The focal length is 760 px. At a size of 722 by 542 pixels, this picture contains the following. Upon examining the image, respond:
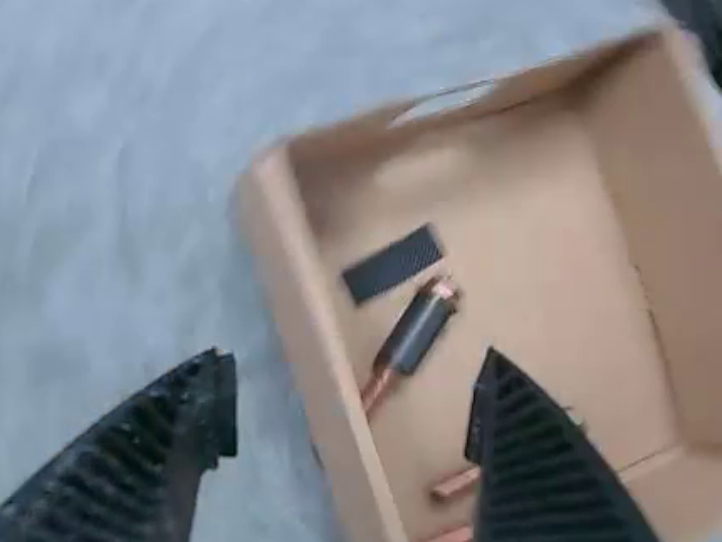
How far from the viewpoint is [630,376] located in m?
0.36

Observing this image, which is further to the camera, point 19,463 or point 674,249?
point 674,249

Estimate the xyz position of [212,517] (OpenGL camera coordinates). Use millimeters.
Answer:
(-60, -100, -304)

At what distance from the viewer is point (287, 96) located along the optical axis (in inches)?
13.02

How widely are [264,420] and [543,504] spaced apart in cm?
22.8

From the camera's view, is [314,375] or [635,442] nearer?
[314,375]

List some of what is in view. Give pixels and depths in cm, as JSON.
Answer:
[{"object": "sleeve", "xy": [415, 334], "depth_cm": 32.8}]

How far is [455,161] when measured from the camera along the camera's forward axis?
0.34 metres

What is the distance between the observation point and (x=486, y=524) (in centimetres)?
9.3

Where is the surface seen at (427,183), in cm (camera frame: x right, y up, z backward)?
(2.9, 3.9, -34.0)

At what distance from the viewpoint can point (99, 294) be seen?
30.1 centimetres

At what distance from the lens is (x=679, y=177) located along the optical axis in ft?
1.14

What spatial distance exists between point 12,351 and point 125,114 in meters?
0.11

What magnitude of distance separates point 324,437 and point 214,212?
10.3 centimetres

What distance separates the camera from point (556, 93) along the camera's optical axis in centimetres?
36.0

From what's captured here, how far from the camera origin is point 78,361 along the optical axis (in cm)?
29.6

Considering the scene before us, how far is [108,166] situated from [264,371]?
4.19 inches
